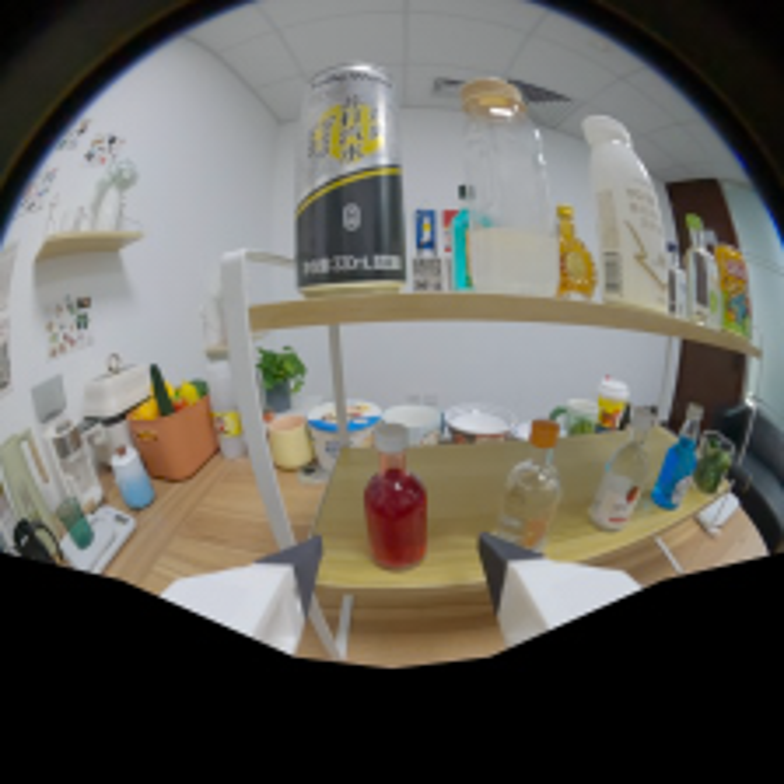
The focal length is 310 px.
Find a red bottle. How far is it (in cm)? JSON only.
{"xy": [397, 502], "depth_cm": 16.1}
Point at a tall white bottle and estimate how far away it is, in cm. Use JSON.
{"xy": [631, 250], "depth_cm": 11.8}
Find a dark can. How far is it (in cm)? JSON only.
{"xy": [348, 176], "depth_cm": 10.6}
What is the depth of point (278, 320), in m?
0.115
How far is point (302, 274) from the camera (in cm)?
12.6
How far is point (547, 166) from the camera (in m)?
1.513
